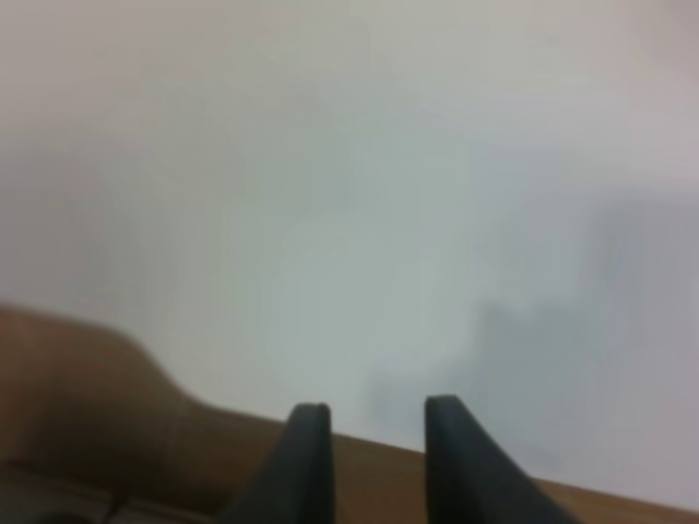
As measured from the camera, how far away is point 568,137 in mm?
345

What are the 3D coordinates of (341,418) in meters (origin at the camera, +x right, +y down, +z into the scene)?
(-0.003, 0.074, 0.321)

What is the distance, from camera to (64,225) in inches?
13.66

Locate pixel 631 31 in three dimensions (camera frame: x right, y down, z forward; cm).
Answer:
(15.3, -12.7, 35.7)

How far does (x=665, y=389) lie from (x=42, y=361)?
0.305 meters

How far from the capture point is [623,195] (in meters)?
0.337

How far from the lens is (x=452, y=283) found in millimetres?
333

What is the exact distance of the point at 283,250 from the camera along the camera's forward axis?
0.340 m

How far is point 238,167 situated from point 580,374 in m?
0.202

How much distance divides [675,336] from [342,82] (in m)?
0.212

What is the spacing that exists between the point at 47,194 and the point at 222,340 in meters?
0.123

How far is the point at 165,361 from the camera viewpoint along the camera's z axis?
330 millimetres

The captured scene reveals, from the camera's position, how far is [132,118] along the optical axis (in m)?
0.357

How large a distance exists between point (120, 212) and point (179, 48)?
0.316 ft

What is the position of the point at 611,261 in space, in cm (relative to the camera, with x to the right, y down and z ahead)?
(13.1, -0.2, 33.0)

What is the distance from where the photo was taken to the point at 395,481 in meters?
0.313

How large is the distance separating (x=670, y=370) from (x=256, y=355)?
20.1cm

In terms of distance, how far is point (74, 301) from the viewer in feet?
1.111
